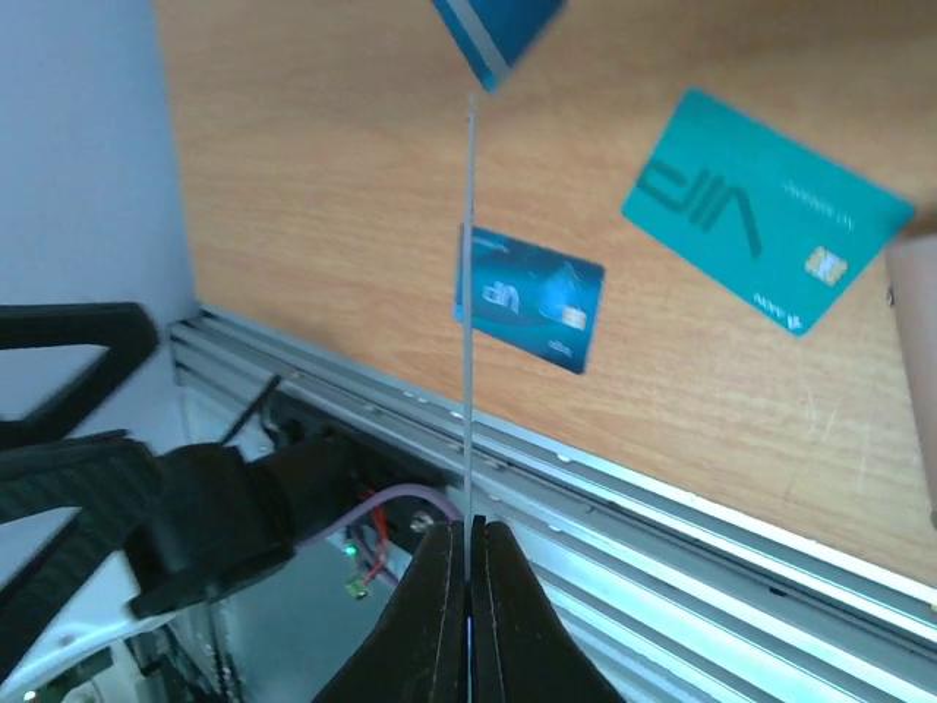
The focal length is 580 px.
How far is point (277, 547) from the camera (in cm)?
34.2
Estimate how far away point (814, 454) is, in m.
0.210
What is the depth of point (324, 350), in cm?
42.1
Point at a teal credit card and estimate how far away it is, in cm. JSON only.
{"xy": [766, 216], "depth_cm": 20.1}
